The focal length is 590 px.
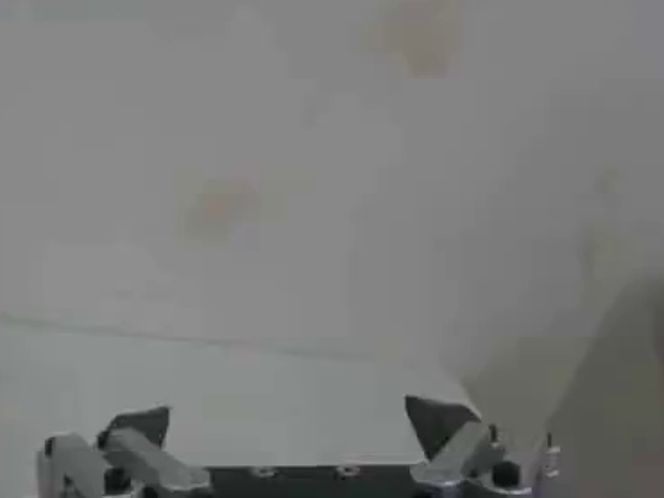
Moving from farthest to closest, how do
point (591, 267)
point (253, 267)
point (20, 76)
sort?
point (591, 267) → point (253, 267) → point (20, 76)

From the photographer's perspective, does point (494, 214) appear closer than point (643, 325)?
Yes

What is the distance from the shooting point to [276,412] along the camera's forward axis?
0.492 metres

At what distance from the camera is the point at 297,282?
0.587 m

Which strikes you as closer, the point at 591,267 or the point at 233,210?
the point at 233,210

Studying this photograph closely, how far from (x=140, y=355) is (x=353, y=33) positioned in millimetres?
350

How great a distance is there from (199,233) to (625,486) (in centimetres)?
60.1

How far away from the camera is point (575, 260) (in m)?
0.631

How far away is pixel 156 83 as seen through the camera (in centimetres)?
50.6

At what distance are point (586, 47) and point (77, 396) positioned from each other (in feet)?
1.770

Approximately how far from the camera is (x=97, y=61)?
19.39 inches

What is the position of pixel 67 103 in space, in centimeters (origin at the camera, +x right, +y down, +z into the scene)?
(-23.5, -13.0, 49.9)

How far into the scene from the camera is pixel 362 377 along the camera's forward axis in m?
0.581

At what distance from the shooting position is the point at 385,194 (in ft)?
1.881

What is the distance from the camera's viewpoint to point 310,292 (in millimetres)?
594

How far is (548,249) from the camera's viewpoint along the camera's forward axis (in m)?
0.622

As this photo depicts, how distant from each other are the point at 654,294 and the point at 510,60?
0.998ft

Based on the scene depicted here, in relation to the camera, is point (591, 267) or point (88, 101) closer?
point (88, 101)

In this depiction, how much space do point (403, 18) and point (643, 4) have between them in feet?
0.702

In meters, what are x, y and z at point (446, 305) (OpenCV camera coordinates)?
(0.117, 0.059, 0.625)

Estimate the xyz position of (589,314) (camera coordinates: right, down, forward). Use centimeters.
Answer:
(27.3, 7.1, 65.5)

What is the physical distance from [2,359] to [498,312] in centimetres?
49.1

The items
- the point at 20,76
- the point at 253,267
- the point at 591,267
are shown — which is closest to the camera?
the point at 20,76
